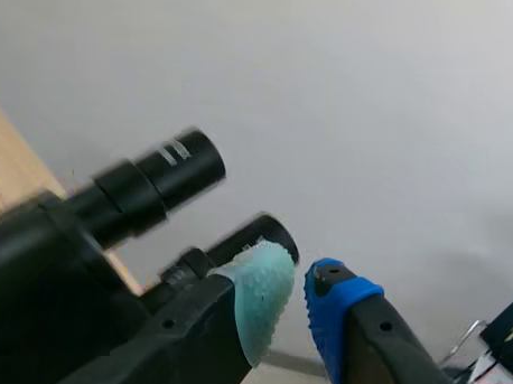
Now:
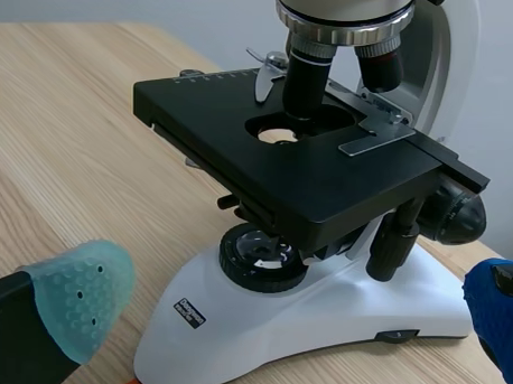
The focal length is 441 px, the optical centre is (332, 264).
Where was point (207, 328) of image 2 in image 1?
out of view
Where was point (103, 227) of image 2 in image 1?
out of view
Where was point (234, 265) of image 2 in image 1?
out of view
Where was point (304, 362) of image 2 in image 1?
out of view
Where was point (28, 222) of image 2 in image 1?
out of view
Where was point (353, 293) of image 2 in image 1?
out of view
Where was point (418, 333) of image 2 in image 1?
out of view
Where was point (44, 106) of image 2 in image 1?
out of view
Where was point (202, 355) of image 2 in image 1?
out of view
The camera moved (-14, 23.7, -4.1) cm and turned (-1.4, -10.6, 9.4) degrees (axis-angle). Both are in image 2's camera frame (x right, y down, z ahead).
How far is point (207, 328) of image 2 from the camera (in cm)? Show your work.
Match in image 1: out of view, so can't triangulate
Depth ≈ 28.8 cm
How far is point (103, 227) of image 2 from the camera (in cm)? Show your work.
Match in image 1: out of view, so can't triangulate
Depth ≈ 40.6 cm
